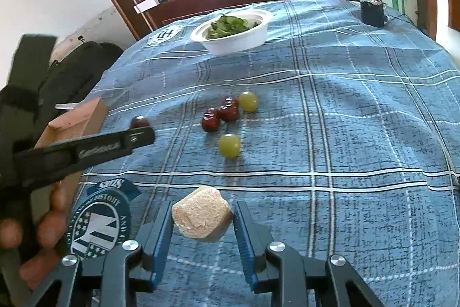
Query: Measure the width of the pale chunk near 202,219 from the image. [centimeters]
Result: Around 3.1 centimeters across.
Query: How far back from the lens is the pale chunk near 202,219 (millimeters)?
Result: I'd say 105 millimeters.
